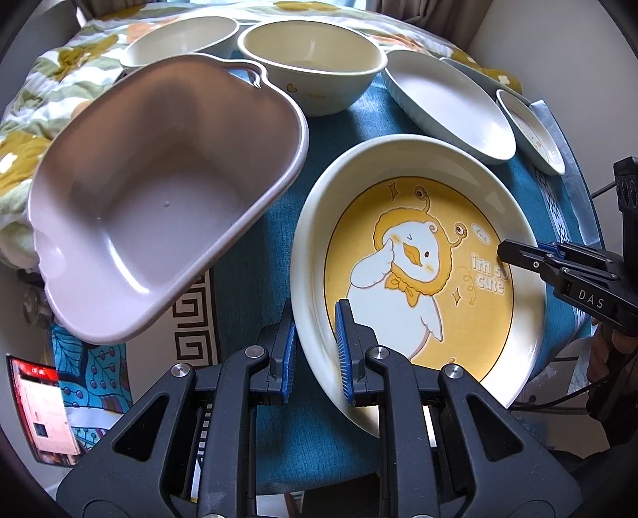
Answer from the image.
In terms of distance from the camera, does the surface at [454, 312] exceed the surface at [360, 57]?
No

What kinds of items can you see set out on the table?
Bowls, oval dishes, a duck plate and a mauve tub

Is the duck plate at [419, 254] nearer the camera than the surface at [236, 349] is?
No

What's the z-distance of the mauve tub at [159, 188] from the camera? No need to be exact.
I'd say 137mm.

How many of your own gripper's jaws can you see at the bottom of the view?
Two jaws

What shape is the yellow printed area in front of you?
The yellow printed area is round.

